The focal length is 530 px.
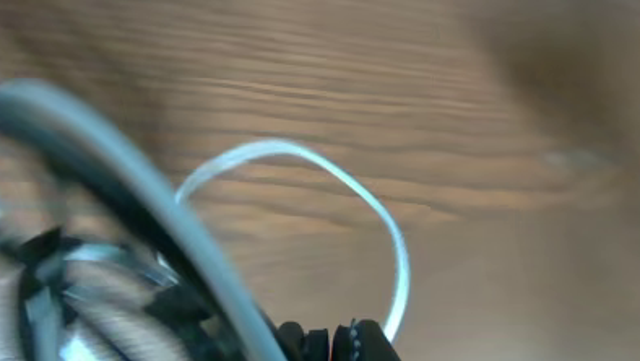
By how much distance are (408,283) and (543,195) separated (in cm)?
16.1

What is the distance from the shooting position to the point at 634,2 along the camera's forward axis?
1.715ft

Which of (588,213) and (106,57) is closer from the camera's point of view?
(106,57)

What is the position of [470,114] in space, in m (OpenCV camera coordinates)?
(0.117, -0.051, 0.407)

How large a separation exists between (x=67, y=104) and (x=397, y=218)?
0.721 feet

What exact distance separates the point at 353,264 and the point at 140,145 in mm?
156

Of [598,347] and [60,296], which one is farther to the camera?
[598,347]

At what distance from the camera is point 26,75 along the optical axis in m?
0.257

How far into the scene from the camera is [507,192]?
42.9cm

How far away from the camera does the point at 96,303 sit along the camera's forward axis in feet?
0.897

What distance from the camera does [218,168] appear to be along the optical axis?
0.306 meters

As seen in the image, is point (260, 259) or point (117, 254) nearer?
point (117, 254)

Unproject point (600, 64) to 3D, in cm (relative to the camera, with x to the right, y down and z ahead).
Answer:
(26.8, -11.1, 49.4)

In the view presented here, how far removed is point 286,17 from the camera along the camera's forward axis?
327 mm

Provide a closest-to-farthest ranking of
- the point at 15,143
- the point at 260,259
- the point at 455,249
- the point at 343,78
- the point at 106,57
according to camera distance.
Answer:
the point at 15,143, the point at 106,57, the point at 260,259, the point at 343,78, the point at 455,249

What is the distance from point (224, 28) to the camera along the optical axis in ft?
1.010

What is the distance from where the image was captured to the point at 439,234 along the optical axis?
39.1 cm

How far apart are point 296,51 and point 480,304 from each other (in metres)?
0.241

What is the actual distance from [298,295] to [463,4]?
25.3 centimetres

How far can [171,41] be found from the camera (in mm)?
292

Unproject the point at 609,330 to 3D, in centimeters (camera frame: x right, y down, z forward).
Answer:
(27.8, 14.4, 50.1)

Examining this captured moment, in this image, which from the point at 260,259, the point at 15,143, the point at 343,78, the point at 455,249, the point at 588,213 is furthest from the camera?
the point at 588,213

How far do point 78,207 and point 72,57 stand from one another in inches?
2.99
